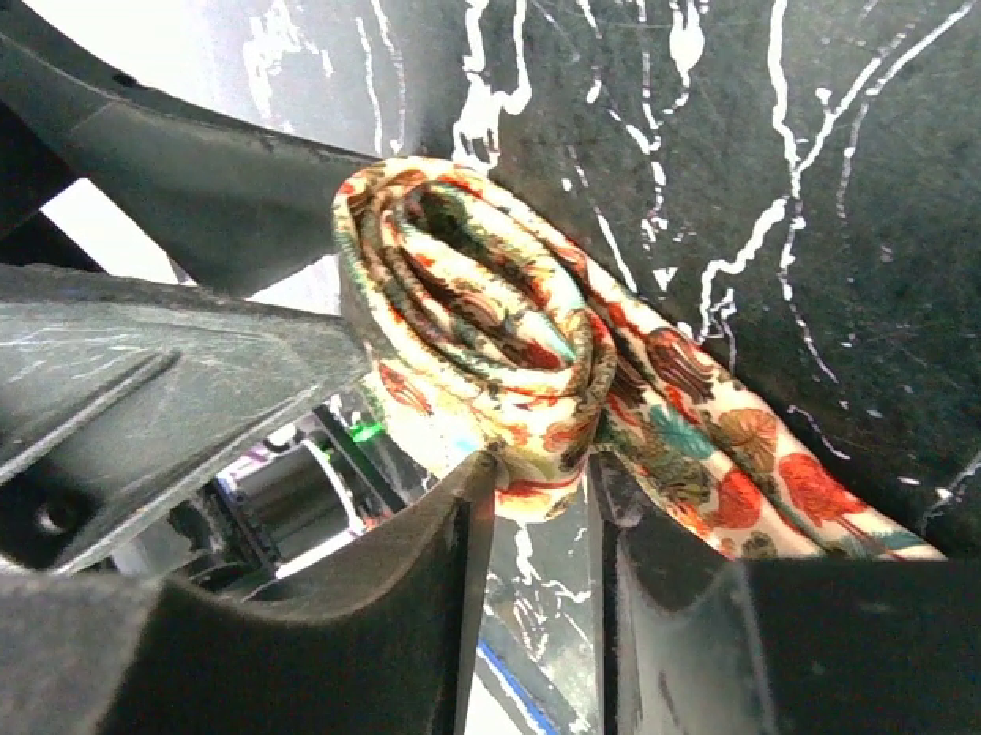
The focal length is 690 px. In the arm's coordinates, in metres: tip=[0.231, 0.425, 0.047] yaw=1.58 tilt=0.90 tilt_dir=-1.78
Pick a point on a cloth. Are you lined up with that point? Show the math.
Cloth: at (535, 369)
Going straight down, the gripper lands at: (536, 466)
Error right in the image: about -0.003 m
Error up in the image: about 0.024 m
Image right, in the arm's axes = (cos(yaw), sin(yaw)) = (cos(1.58), sin(1.58)) = (-0.009, 1.000)
Image up, in the arm's axes = (-sin(yaw), cos(yaw)) = (-1.000, -0.009)
Move = error right * image right + error up * image up = -0.003 * (-0.009, 1.000) + 0.024 * (-1.000, -0.009) = (-0.024, -0.003) m
Goal = tip + move = (0.231, 0.425) + (-0.024, -0.003) = (0.207, 0.422) m
Length of the move = sqrt((-0.024)^2 + (-0.003)^2) = 0.024 m
Lined up (within 0.02 m)? 0.024 >= 0.02, so no
